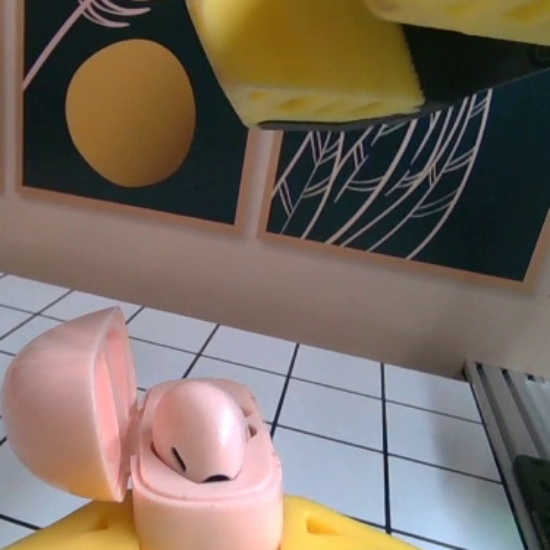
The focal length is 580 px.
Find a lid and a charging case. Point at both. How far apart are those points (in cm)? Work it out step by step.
Lid: pixel (71, 405), depth ≈ 7.2 cm
Charging case: pixel (206, 543), depth ≈ 7.0 cm
Offset across the image ≈ 2.4 cm
Depth offset = 7.2 − 7.0 = 0.2 cm
Straight-line distance = √(offset across the image² + depth offset²) = √(2.4² + 0.2²) = 2.4 cm
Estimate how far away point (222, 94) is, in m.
0.699
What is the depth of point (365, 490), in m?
0.461
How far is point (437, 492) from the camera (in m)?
0.471
